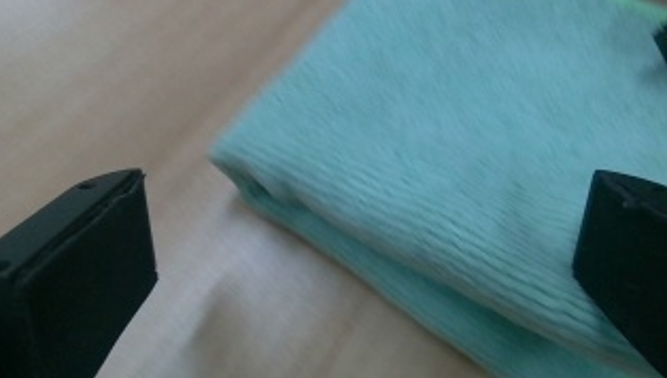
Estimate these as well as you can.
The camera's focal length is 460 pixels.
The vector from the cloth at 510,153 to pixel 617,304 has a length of 4.4 centimeters.
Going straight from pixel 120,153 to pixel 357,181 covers 8.0 centimeters.
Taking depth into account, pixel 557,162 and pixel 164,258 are 10.7 centimeters apart.
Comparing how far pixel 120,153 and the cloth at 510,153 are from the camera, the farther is pixel 120,153.
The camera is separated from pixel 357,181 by 11.5 centimeters.
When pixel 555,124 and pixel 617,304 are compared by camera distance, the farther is pixel 555,124.
